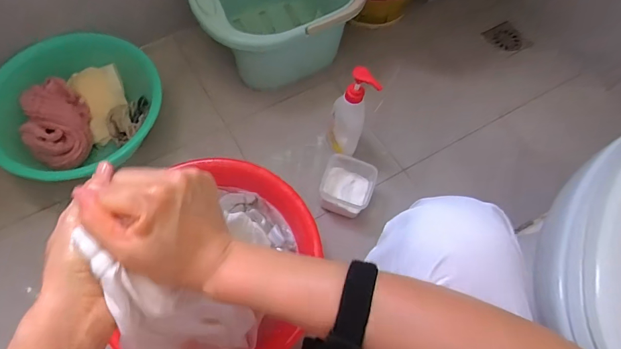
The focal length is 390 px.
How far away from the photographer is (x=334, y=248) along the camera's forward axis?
84.2cm

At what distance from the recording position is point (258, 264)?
11.90 inches

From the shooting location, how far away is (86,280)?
0.865 ft

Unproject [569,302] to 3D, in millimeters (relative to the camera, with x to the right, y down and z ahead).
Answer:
(259, 129, 411)

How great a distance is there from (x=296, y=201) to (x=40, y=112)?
0.590 metres

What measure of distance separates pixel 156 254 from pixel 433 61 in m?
0.951

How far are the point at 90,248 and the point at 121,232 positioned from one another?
23mm

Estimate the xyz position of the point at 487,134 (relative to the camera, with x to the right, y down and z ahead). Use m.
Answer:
(0.413, -0.093, 0.939)

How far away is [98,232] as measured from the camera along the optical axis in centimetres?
26.9

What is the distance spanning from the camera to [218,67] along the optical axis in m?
0.944

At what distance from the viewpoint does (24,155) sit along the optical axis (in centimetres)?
75.1

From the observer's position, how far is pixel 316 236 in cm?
68.8

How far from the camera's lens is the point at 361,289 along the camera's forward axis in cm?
27.9

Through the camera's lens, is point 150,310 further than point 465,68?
No

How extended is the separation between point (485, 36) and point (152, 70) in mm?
876

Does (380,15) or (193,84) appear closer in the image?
(193,84)

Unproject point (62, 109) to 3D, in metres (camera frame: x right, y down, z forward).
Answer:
(-0.542, -0.142, 0.805)

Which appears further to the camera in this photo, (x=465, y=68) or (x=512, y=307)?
(x=465, y=68)

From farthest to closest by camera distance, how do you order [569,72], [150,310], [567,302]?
1. [569,72]
2. [567,302]
3. [150,310]

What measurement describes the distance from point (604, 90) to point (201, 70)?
102.2cm

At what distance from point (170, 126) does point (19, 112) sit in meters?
0.308

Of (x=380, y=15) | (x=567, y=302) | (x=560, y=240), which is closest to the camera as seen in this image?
(x=567, y=302)

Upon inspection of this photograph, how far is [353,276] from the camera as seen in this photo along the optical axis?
0.287 meters
